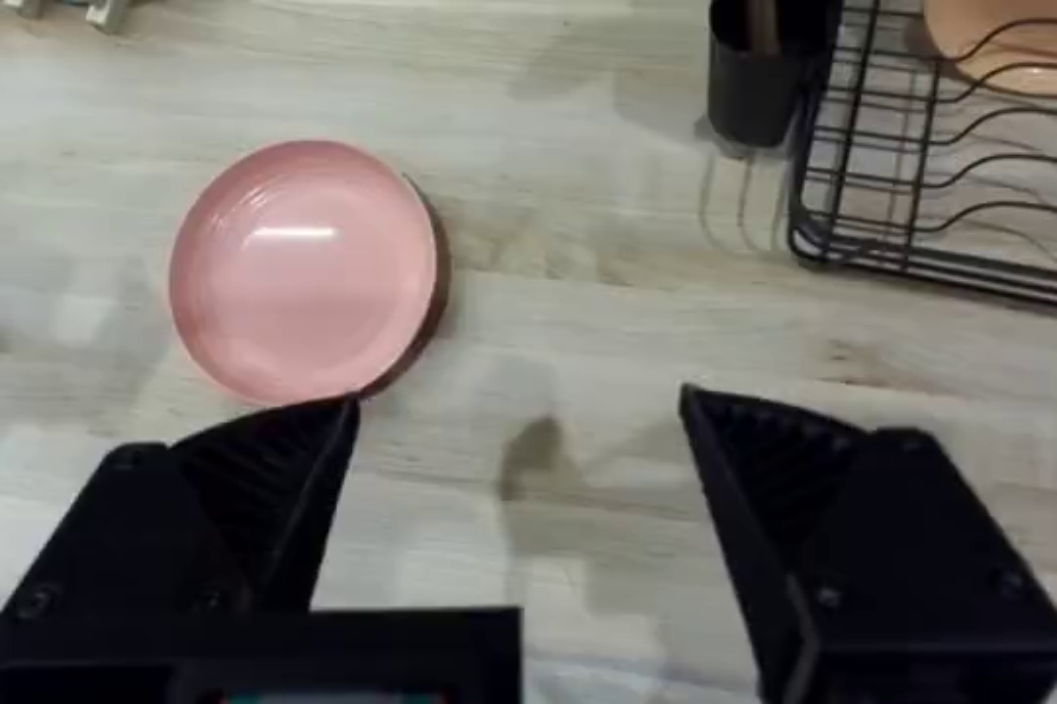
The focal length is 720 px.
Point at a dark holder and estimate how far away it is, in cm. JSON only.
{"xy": [756, 79], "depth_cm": 34.6}
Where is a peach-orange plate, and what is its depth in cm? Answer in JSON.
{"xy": [308, 257], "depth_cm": 47.2}
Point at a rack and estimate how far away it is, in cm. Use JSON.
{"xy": [960, 178], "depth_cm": 43.4}
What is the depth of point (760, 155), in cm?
45.1
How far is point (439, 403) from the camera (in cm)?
44.8
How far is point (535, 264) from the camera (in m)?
0.456
